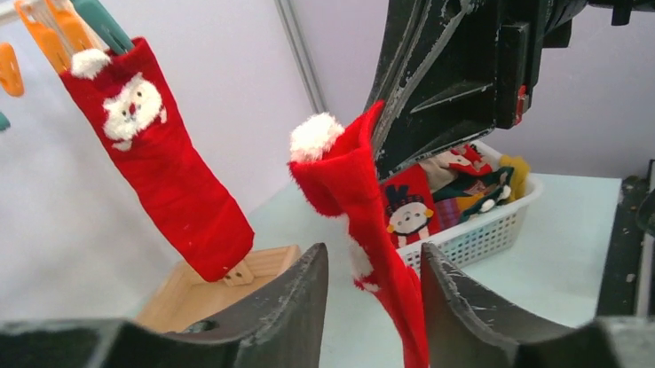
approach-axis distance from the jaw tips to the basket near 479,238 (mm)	216
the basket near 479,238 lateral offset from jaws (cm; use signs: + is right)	14.1
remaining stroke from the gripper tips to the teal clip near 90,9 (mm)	196
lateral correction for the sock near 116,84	left
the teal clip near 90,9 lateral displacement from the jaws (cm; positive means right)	-20.1
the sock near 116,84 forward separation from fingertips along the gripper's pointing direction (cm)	17.2
